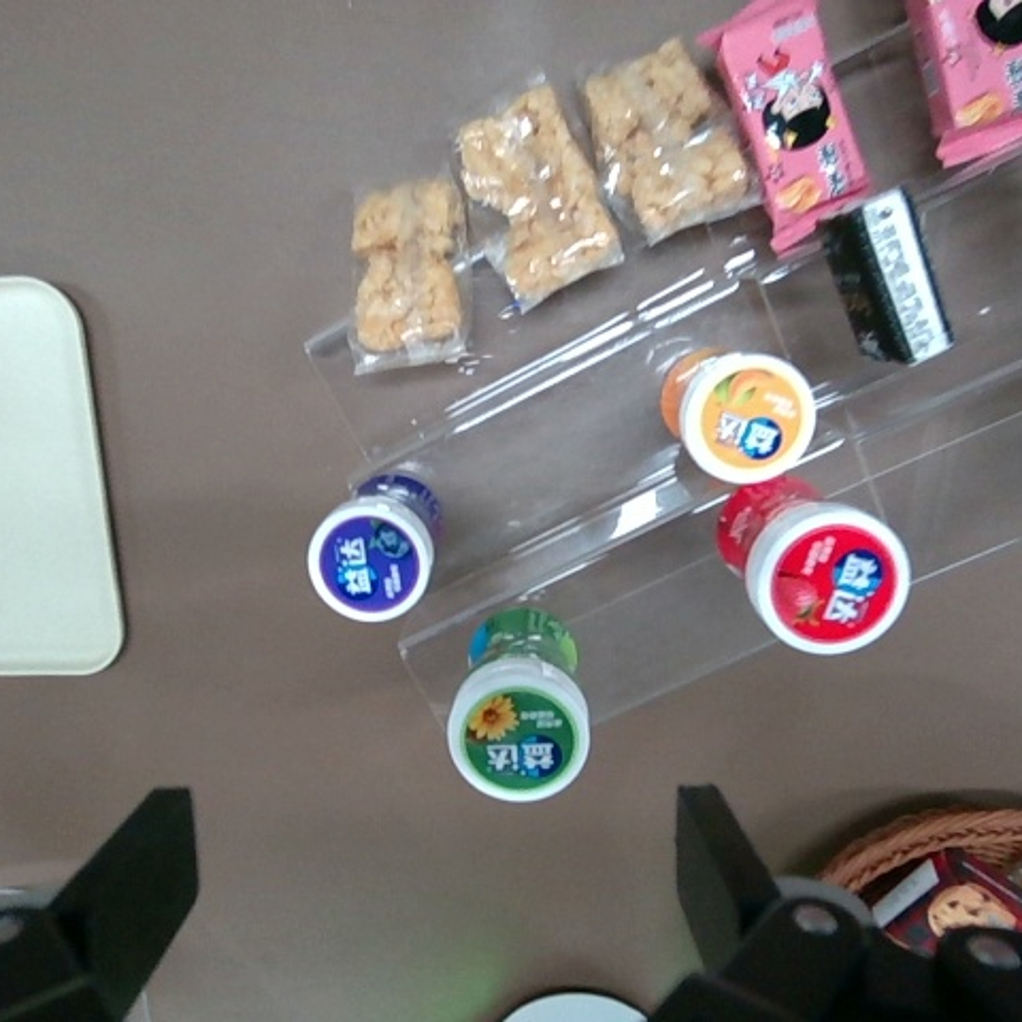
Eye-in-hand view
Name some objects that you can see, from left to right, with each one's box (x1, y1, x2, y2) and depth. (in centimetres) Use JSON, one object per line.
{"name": "orange lidded container", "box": [660, 349, 818, 485], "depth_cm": 34.7}
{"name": "pink snack package", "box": [698, 0, 871, 253], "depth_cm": 40.9}
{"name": "black snack package", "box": [824, 187, 952, 364], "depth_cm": 35.6}

